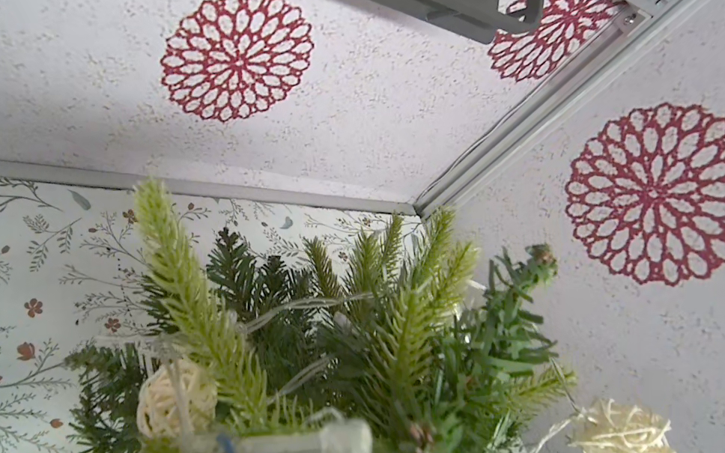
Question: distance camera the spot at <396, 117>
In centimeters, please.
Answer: Depth: 71.1 cm.

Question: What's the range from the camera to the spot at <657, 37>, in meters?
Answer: The depth is 0.695 m.

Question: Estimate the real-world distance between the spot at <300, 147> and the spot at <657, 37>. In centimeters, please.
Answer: They're about 46.1 cm apart.

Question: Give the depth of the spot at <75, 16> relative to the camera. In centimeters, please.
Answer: Roughly 40.7 cm.

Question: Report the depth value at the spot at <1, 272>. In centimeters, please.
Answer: 41.3 cm or so.

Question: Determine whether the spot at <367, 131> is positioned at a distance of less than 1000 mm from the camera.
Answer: yes

